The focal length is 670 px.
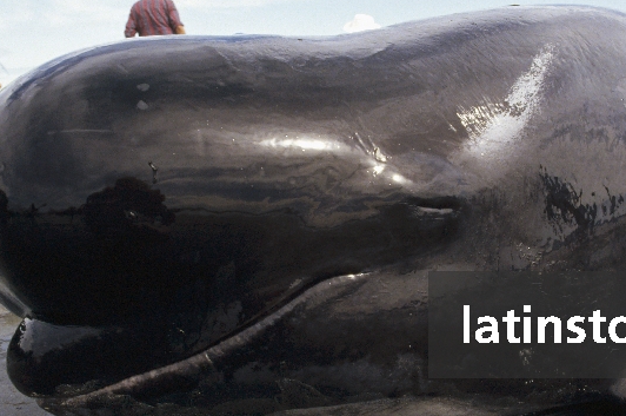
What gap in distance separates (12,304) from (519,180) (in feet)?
5.64

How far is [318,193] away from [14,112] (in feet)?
3.00

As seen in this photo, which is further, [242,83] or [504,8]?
[504,8]

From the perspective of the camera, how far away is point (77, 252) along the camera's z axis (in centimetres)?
199

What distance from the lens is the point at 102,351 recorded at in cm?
215

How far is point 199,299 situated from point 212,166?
41cm

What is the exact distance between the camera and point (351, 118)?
6.92ft

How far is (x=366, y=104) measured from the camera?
214 centimetres

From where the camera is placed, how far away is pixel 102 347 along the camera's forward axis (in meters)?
2.15

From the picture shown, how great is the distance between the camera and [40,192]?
1.97 metres

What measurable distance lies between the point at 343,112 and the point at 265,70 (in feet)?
0.92

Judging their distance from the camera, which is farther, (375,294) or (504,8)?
(504,8)

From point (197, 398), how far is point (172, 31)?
8.96 metres

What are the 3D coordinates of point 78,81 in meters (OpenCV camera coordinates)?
(-0.69, -0.37, 2.05)

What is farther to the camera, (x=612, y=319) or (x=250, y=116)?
(x=612, y=319)

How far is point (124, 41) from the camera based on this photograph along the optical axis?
2.25 metres

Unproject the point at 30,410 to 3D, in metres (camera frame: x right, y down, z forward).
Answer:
(-1.19, 0.86, 2.98)

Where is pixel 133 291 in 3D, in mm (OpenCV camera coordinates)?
(-524, 245, 2042)

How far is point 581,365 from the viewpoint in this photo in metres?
2.44

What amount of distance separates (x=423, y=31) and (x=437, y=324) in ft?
3.59

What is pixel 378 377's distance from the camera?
2278 mm
